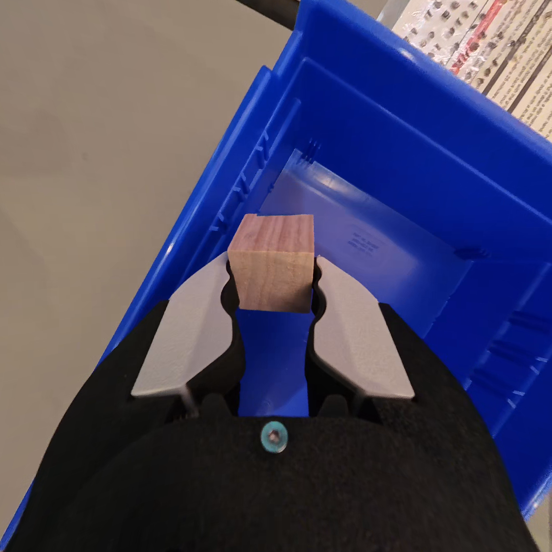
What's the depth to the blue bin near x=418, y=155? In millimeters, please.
Around 131 mm.
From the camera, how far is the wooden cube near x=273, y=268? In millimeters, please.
Looks like 106 mm.
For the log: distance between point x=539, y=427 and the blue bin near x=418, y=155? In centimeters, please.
About 15.9 cm, straight-line.
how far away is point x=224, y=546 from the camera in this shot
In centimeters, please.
Somewhere near 3.6 cm.
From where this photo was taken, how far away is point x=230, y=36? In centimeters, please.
Maybe 18.2 cm.
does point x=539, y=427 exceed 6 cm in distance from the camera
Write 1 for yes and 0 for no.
1
